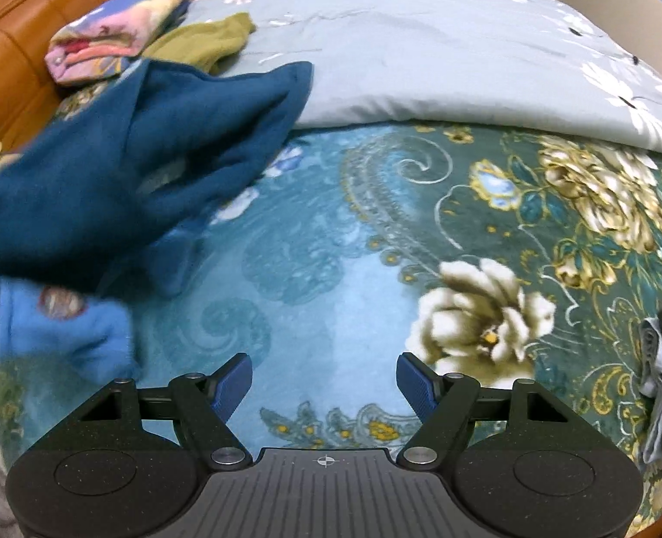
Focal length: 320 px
The depth of pixel [377, 136] is 436 millimeters.
Pixel [206, 267] lies at roughly 373 millimeters from the camera.
The estimated depth of pixel [588, 318] from the camera is 282 millimeters.
The depth of pixel [365, 91] is 422 millimeters.
Going straight from pixel [321, 256] to pixel [377, 136] covers 207 millimeters.
From the look of it, pixel [152, 345] is 332 millimeters from the camera.
